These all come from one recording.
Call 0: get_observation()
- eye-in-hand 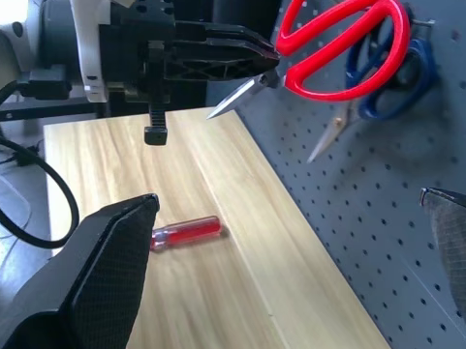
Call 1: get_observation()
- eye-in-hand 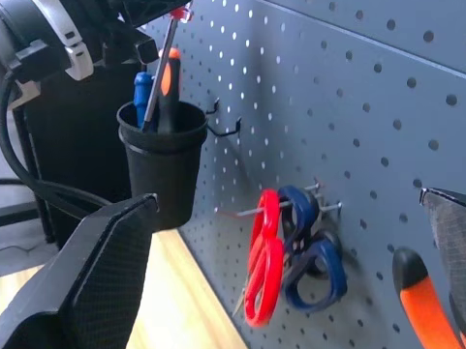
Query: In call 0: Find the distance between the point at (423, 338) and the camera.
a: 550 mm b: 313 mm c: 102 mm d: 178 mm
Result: b: 313 mm
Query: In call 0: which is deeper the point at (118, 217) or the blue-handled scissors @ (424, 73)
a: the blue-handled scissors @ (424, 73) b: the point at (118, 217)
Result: a: the blue-handled scissors @ (424, 73)
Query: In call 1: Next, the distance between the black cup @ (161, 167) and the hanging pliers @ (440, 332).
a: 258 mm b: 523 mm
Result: a: 258 mm
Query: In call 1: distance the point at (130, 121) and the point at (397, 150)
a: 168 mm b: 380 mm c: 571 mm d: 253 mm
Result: d: 253 mm
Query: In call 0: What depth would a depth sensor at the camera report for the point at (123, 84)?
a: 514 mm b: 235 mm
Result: b: 235 mm
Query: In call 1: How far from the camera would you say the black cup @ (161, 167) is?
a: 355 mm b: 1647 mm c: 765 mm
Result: a: 355 mm
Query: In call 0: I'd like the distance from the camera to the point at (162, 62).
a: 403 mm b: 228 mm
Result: b: 228 mm
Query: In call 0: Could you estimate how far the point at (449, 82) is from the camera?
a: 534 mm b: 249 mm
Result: b: 249 mm
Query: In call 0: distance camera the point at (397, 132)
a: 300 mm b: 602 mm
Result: a: 300 mm
